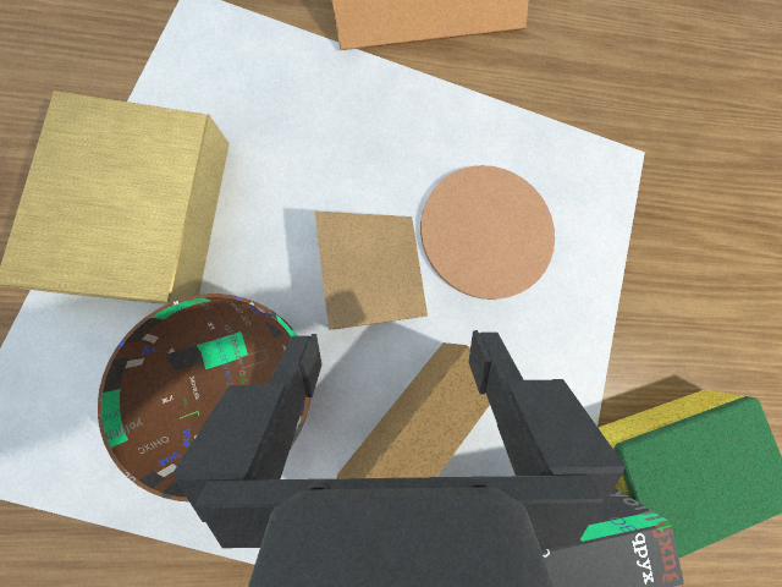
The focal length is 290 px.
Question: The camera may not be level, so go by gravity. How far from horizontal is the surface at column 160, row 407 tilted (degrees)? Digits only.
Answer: 51

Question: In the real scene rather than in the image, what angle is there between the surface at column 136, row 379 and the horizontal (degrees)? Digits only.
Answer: 70

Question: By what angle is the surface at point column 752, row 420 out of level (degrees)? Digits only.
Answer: 0

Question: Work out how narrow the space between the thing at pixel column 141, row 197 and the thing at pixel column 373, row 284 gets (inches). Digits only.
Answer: 3

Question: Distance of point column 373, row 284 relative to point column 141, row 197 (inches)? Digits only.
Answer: 6

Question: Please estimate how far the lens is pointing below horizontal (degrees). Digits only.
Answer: 80

